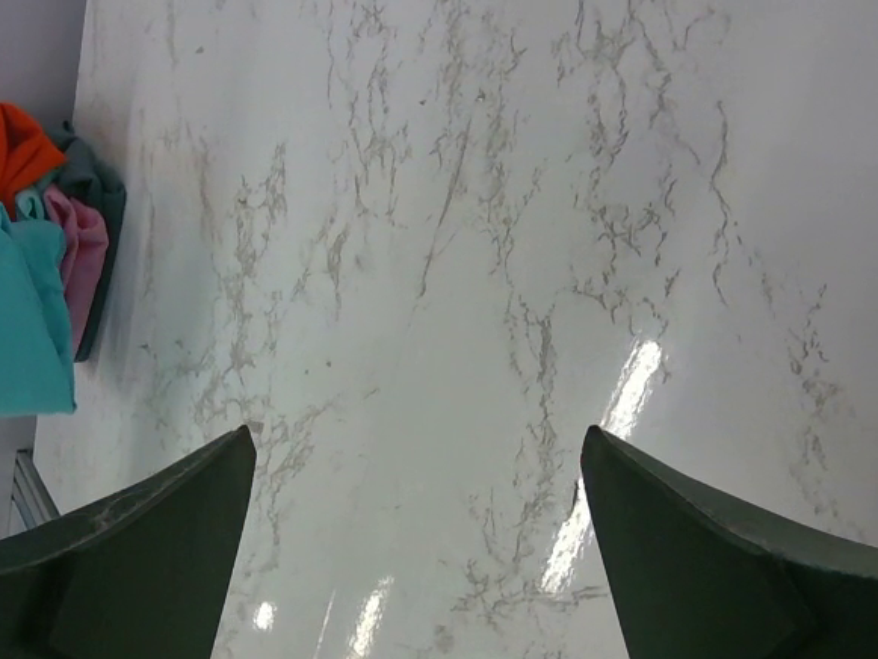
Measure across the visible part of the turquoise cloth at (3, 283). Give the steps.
Physical span ≈ 17.4 cm
Edge pixels: (0, 204), (9, 414)
Apparent span = sqrt((9 - 0)^2 + (414 - 204)^2) = 210 px
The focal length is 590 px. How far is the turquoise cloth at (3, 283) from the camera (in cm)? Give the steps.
Distance = focal length * physical span / apparent span = 590 * 17.4 / 210 = 48.9 cm
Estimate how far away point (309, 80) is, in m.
0.359
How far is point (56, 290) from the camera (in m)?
0.484
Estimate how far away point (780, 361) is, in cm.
18.9
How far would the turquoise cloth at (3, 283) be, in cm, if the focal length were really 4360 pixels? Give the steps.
Distance = focal length * physical span / apparent span = 4360 * 17.4 / 210 = 361.3 cm
